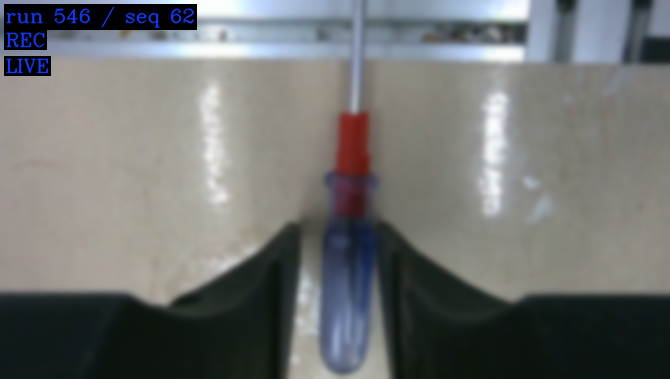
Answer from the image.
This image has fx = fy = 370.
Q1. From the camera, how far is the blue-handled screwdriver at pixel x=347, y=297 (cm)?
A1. 14.1

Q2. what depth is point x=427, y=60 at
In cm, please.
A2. 14.1

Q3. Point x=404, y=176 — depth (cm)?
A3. 15.0

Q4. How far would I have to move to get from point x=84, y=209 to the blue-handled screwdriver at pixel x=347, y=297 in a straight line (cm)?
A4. 12.0

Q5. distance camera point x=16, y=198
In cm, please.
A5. 16.3

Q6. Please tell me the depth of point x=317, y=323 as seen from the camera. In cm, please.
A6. 16.4

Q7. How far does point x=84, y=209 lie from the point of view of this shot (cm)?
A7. 16.2

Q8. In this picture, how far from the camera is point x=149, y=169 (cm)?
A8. 15.7

